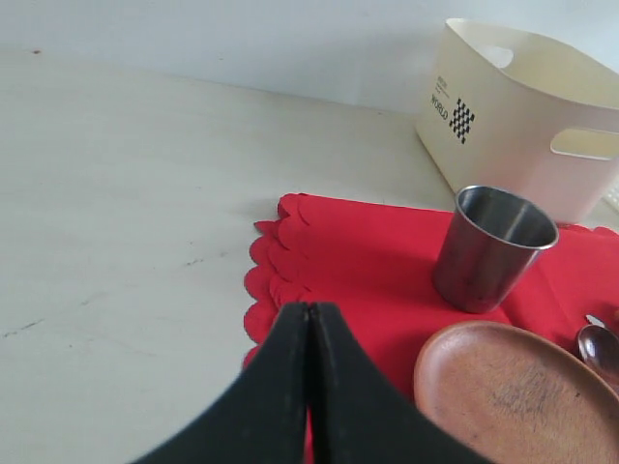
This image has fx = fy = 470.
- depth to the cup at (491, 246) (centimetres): 33
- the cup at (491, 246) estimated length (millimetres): 96
